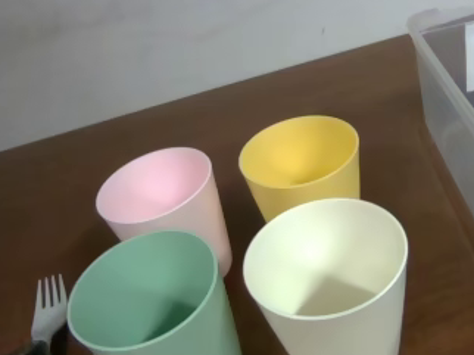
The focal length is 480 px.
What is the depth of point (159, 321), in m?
0.295
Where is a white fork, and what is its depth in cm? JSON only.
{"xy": [49, 318], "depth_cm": 34.2}
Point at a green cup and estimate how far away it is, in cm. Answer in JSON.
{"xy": [150, 318], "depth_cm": 29.0}
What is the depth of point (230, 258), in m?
0.357
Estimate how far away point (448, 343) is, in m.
0.267
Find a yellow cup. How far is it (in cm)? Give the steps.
Location: (298, 162)
Endpoints: (246, 177), (358, 150)
Size in pixels = √((358 − 246)² + (177 − 150)²) = 115 px
Actual size ≈ 7.3 cm
Depth = focal length × actual size / size in pixels = 480 × 7.3 / 115 = 30.5 cm
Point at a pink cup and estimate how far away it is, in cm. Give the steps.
Location: (158, 196)
Endpoints: (110, 177), (222, 216)
Size in pixels = √((222 − 110)² + (216 − 177)²) = 119 px
Actual size ≈ 8.0 cm
Depth = focal length × actual size / size in pixels = 480 × 8.0 / 119 = 32.3 cm
